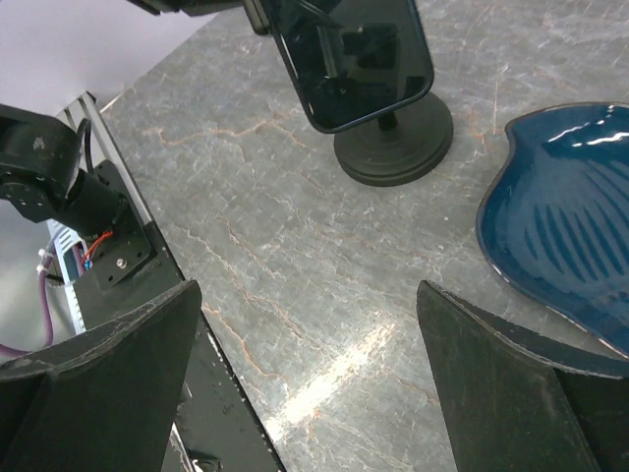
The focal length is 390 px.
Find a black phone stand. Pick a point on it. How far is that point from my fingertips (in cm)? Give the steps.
Where the fingertips would meet: pixel (307, 290), depth ≈ 14.9 cm
Black phone stand: pixel (391, 149), depth ≈ 34.7 cm
Forward = object depth - fingertip depth = 34.7 - 14.9 = 19.8 cm
Right of the fingertips ≈ 7.3 cm
Down from the fingertips ≈ -9.9 cm
Distance = sqrt(forward^2 + right^2 + down^2) = sqrt(19.8^2 + 7.3^2 + (-9.9)^2) = 23.3 cm
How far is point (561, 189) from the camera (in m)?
0.283
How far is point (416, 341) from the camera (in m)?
0.283
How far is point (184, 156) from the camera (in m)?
0.474
